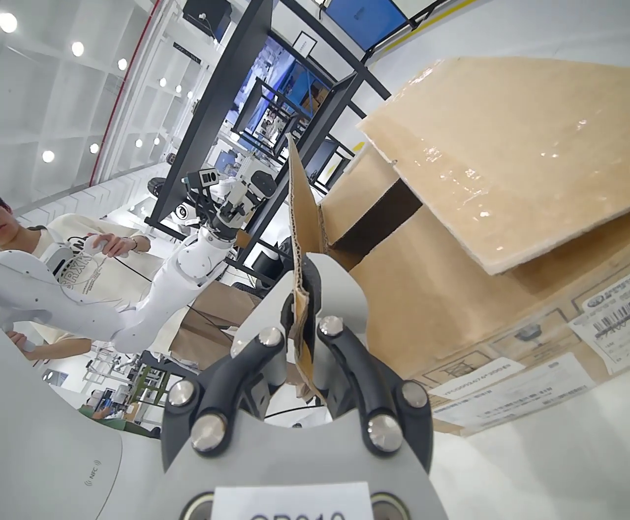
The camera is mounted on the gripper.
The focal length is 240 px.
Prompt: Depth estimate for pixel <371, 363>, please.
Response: Roughly 7.2 cm from the viewpoint.

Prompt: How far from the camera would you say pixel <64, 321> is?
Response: Somewhere near 47.8 cm.

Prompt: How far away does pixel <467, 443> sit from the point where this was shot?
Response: Somewhere near 21.3 cm.

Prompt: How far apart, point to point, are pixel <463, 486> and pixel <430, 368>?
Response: I get 18.3 cm.

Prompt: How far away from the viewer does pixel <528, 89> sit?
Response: I'd estimate 12.3 cm.

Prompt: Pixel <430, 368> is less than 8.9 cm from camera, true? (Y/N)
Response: N.

